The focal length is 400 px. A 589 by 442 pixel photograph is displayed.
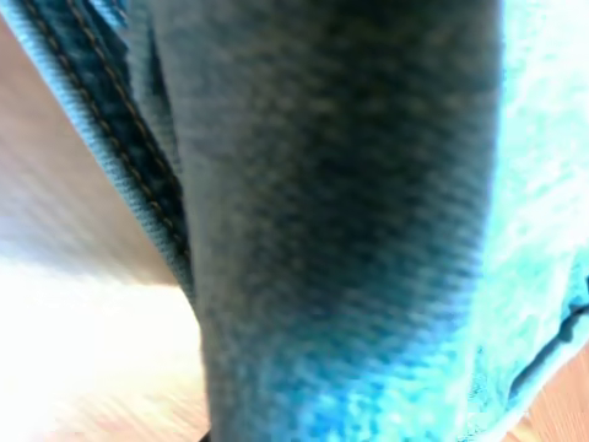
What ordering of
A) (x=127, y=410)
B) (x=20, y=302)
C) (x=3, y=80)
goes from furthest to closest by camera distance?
(x=127, y=410) → (x=20, y=302) → (x=3, y=80)

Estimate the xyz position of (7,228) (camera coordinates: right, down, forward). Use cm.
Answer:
(-10.8, 0.3, 16.1)

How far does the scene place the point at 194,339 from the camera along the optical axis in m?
0.202

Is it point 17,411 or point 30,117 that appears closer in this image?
point 30,117

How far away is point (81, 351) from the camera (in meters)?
0.184

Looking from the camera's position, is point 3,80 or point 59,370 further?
point 59,370

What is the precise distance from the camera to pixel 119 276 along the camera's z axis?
0.180m

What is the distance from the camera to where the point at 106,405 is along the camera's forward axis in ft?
0.640

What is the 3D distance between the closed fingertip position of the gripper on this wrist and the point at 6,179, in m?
0.138

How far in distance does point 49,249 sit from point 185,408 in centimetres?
10.4

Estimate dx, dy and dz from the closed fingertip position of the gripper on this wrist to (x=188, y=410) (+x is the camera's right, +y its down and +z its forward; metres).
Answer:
(-0.062, 0.065, 0.117)

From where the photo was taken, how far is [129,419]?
201 mm

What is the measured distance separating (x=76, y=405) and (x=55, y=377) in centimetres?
1.8

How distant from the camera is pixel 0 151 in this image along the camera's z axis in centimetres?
15.3

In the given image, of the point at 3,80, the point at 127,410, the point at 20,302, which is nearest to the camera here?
the point at 3,80

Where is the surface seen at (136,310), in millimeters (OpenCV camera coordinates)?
(-71, 40, 187)

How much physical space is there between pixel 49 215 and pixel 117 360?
7.3 centimetres

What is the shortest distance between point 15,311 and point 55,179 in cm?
5.7

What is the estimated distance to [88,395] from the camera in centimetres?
19.0

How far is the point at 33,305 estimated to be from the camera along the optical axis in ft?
0.563

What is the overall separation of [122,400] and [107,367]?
0.020m

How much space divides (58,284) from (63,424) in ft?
0.227

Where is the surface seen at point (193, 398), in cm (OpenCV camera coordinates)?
(-5.2, 9.2, 21.1)

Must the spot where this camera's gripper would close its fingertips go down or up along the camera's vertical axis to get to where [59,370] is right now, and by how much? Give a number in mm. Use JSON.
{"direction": "down", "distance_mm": 31}

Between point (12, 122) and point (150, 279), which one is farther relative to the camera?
point (150, 279)

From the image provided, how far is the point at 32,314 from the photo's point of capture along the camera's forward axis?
0.172 meters
